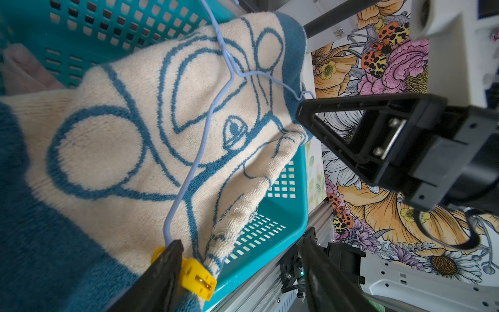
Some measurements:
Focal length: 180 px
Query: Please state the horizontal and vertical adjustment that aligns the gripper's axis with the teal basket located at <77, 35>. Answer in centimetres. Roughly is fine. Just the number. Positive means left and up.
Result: [16, 11]
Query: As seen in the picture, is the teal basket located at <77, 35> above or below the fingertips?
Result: above
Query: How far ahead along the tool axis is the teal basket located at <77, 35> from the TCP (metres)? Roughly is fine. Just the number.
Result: 0.13
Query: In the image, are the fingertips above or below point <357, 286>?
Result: above
